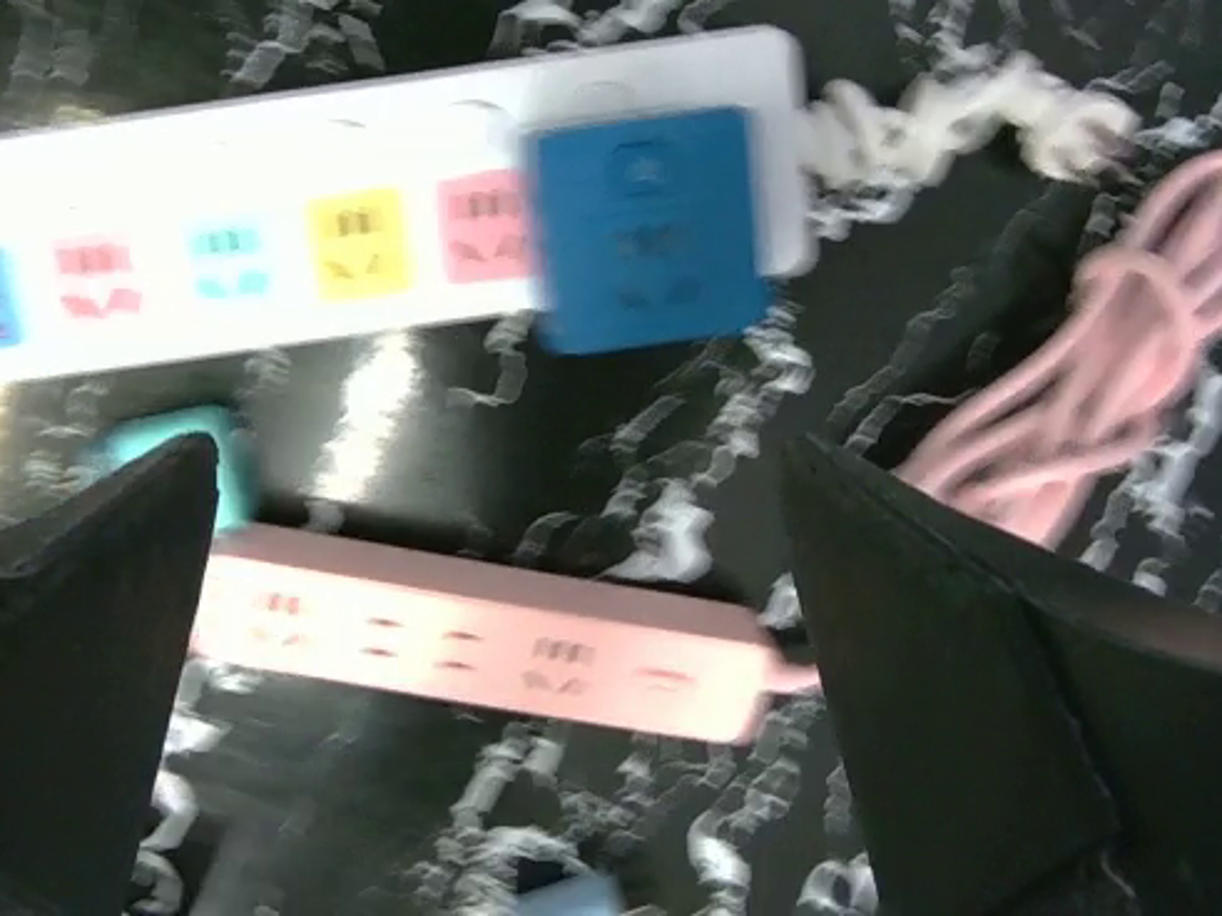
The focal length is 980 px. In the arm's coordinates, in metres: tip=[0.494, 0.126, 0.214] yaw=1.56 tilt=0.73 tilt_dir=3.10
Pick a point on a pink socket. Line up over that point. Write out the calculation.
Pink socket: pixel (479, 205)
Where the gripper would land: (486, 313)
Offset right in the picture ≈ -0.002 m
Offset up in the picture ≈ 0.035 m
Picture right, in the arm's axes = (cos(yaw), sin(yaw)) = (cos(1.56), sin(1.56)) = (0.011, 1.000)
Picture up, in the arm's axes = (-sin(yaw), cos(yaw)) = (-1.000, 0.011)
Move = offset right * picture right + offset up * picture up = -0.002 * (0.011, 1.000) + 0.035 * (-1.000, 0.011) = (-0.035, -0.002) m
New position = tip + move = (0.494, 0.126) + (-0.035, -0.002) = (0.459, 0.124) m
Distance to move = sqrt((-0.035)^2 + (-0.002)^2) = 0.035 m
Lined up already (within 0.02 m)? 0.035 >= 0.02, so no
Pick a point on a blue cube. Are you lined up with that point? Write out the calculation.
Blue cube: pixel (643, 207)
Where the gripper would land: (486, 313)
Offset right in the picture ≈ 0.041 m
Offset up in the picture ≈ 0.034 m
Picture right, in the arm's axes = (cos(yaw), sin(yaw)) = (cos(1.56), sin(1.56)) = (0.011, 1.000)
Picture up, in the arm's axes = (-sin(yaw), cos(yaw)) = (-1.000, 0.011)
Move = offset right * picture right + offset up * picture up = 0.041 * (0.011, 1.000) + 0.034 * (-1.000, 0.011) = (-0.034, 0.041) m
New position = tip + move = (0.494, 0.126) + (-0.034, 0.041) = (0.460, 0.167) m
Distance to move = sqrt((-0.034)^2 + 0.041^2) = 0.053 m
Lined up (within 0.02 m)? 0.053 >= 0.02, so no
